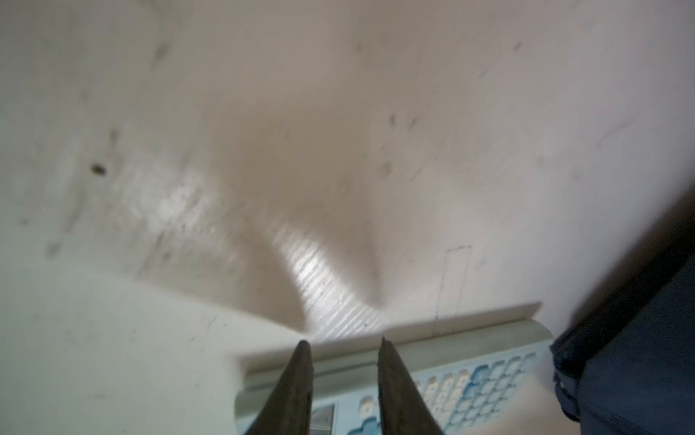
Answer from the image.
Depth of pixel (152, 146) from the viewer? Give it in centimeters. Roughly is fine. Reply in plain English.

The depth is 6 centimeters.

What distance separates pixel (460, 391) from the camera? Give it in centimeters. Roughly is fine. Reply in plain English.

Its depth is about 13 centimeters.

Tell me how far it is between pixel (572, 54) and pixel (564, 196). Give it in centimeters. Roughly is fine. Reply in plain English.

Approximately 5 centimeters.

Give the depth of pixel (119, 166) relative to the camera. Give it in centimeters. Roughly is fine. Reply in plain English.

6 centimeters from the camera.

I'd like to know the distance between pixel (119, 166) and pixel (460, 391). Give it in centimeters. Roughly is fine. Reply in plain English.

About 17 centimeters.

